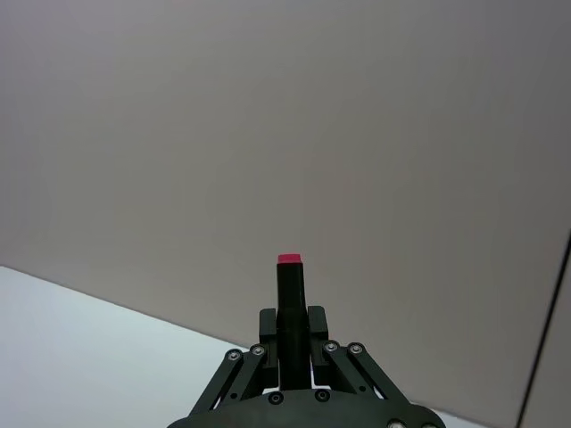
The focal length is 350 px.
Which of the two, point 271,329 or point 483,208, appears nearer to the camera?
point 271,329

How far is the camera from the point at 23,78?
51.8 cm

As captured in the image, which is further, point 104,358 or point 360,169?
point 104,358

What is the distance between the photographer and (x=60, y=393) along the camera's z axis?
0.428m

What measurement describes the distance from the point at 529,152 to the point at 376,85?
13.8 cm

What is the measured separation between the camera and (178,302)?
1.756 ft

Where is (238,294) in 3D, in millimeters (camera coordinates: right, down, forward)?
(-61, 109, 478)

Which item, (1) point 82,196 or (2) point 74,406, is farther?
(1) point 82,196

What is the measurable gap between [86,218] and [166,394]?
30.8 centimetres

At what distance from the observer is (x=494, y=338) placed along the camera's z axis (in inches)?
13.53

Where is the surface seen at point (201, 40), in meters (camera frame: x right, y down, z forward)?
(-0.090, -0.191, 0.382)

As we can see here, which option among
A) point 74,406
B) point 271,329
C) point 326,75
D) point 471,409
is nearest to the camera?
point 271,329

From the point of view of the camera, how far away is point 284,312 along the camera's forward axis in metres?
0.153

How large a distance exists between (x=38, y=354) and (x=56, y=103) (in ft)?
1.177

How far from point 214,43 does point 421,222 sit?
0.286 metres

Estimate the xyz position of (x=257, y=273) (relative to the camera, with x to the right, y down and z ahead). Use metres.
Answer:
(-0.033, 0.076, 0.452)

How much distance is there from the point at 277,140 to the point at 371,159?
4.05 inches

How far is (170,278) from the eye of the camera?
52.5 cm

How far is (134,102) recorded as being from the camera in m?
0.448

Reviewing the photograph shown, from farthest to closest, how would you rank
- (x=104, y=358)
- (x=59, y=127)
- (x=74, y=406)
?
(x=59, y=127) → (x=104, y=358) → (x=74, y=406)

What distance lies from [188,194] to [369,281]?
9.90 inches

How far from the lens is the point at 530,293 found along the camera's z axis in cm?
31.6

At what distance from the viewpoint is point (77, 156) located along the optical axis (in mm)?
525
